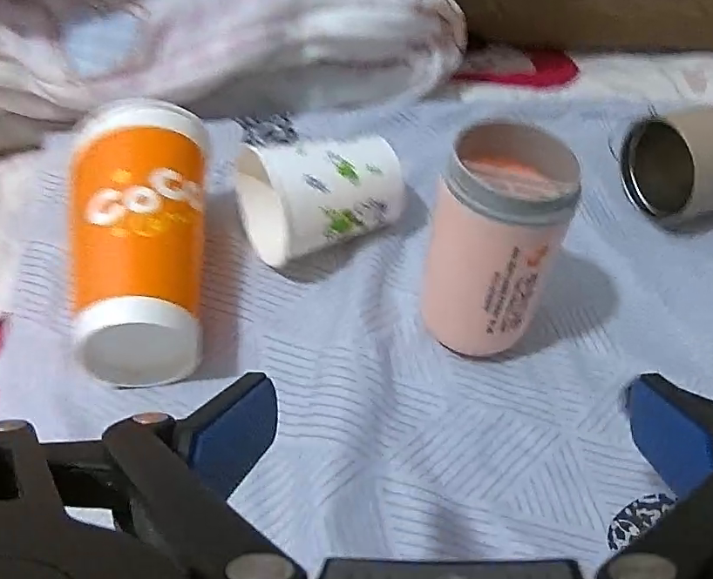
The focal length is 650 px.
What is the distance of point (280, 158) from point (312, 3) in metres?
0.149

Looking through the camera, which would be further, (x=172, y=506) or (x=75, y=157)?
(x=75, y=157)

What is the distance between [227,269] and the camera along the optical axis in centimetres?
36.2

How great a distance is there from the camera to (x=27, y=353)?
31.9cm

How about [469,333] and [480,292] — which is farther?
[469,333]

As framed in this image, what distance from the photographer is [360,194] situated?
347mm

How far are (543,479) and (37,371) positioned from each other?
10.15 inches

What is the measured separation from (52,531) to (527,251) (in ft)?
0.759

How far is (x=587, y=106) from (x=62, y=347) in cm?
43.6

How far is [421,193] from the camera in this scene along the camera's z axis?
41.8 centimetres

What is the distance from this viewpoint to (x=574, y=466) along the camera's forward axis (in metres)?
0.292

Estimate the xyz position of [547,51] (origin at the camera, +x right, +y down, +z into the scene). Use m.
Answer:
(0.193, -0.244, 0.617)

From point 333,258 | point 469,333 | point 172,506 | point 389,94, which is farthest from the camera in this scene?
point 389,94

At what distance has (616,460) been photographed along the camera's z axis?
0.294 meters

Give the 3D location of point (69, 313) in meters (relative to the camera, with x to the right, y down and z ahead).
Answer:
(-0.158, 0.015, 0.333)

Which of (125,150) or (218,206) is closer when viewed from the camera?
(125,150)

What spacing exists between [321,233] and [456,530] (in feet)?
0.542

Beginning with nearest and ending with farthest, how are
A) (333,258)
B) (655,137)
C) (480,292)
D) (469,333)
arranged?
(480,292)
(469,333)
(333,258)
(655,137)

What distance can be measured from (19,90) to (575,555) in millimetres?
435

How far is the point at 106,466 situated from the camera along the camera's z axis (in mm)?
93

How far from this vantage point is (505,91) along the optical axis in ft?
1.745

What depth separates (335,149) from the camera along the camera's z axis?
0.351 metres

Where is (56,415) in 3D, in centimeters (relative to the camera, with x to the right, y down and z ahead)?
(-14.9, 6.4, 29.2)
